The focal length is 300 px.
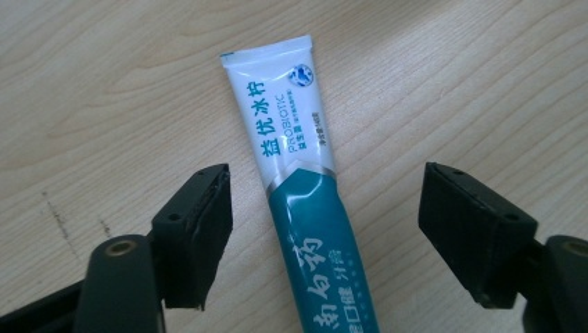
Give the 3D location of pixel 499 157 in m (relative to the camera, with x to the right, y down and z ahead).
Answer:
(0.099, -0.004, 0.144)

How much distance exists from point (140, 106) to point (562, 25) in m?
0.22

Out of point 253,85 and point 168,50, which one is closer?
point 253,85

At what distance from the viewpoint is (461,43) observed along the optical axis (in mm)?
152

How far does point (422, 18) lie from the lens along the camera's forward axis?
155 mm

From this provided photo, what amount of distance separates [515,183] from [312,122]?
10.1 centimetres

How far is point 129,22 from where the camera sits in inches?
6.64

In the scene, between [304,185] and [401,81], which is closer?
[304,185]

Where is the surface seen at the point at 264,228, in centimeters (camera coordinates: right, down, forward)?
(-1.5, 3.1, 15.1)

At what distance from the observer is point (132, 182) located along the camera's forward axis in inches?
6.28

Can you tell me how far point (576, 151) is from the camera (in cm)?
14.2

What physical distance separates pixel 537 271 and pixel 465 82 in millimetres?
112

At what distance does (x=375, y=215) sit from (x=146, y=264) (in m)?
0.11

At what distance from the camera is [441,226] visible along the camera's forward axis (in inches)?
3.52

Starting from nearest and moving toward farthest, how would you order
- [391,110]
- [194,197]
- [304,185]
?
1. [194,197]
2. [304,185]
3. [391,110]

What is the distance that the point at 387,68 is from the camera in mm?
154

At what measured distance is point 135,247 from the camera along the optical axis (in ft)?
0.21
